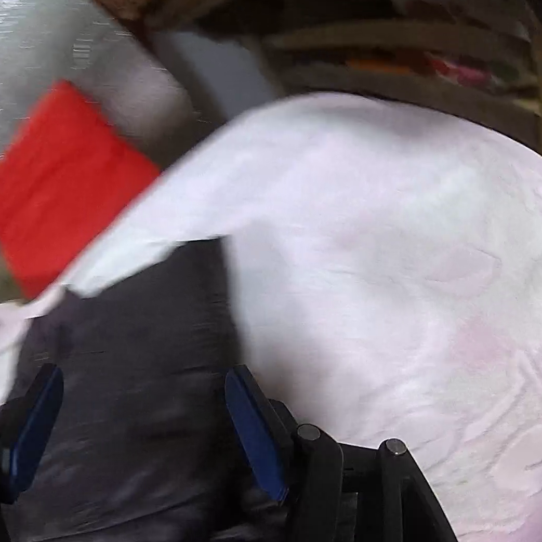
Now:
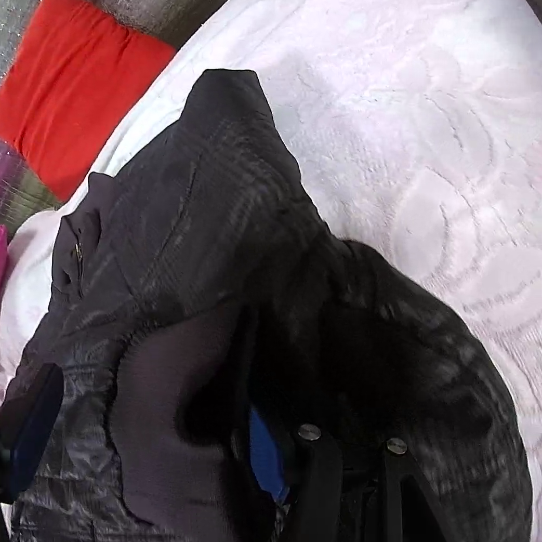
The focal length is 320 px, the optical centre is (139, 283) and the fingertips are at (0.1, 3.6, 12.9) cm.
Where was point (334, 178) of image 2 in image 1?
[280, 350]
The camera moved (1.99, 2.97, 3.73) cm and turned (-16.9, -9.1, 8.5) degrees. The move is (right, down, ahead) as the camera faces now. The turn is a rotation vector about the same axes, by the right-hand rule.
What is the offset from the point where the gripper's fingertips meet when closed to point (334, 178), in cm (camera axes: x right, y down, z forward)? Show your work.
Match in image 1: (280, 350)
Lens distortion: too large to triangulate
Estimated depth ≈ 14.4 cm
Right of the camera ≈ 10.7 cm
Down from the camera ≈ -5.7 cm
Offset = (right, down, depth) - fingertips = (10.7, -5.7, 14.4) - (0.1, 3.6, 12.9) = (10.6, -9.3, 1.5) cm
If I closed now, would that point be between the fingertips? no
